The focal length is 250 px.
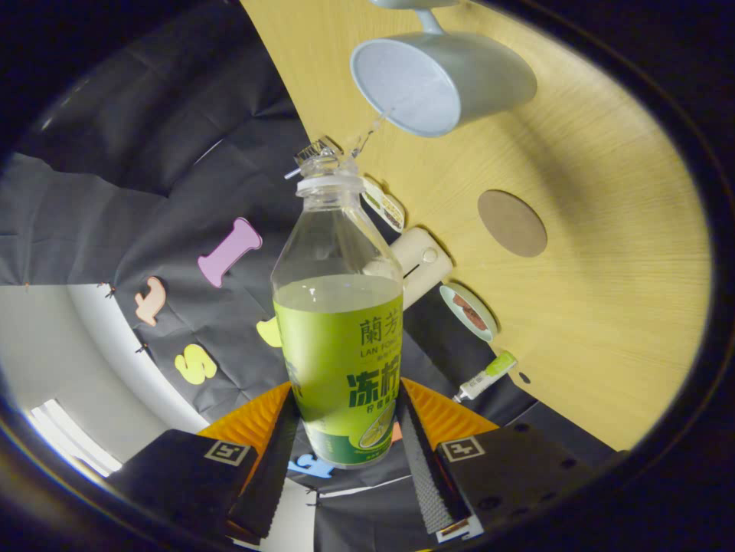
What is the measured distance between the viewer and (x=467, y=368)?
749 millimetres

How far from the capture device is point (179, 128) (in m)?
0.52

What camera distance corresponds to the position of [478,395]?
743 mm

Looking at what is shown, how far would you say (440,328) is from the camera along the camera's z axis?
0.75 meters

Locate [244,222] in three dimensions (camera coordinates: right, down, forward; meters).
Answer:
(-0.427, -0.218, 0.771)

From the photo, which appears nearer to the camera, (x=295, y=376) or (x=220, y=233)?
(x=295, y=376)

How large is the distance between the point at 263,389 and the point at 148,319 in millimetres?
695

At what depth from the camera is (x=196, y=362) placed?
81.7 cm

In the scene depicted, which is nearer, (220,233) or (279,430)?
(279,430)

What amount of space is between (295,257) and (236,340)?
0.90 meters

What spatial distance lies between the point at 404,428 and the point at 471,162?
321 millimetres

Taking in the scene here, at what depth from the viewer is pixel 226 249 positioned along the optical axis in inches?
30.86

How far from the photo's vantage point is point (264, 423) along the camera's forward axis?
0.278 feet

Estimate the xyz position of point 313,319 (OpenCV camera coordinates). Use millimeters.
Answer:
(-21, 19, 93)

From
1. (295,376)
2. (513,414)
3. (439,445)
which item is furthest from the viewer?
(513,414)

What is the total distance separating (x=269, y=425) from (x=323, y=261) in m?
0.09

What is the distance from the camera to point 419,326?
750 mm
